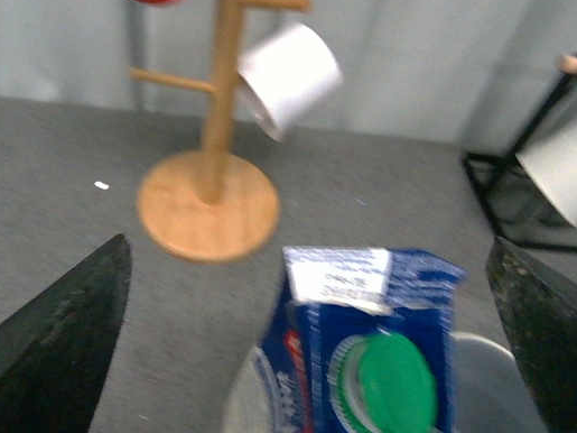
how far is the cup seen at (290, 73) in front of gripper along the direction its pointing

approximately 24.2 centimeters

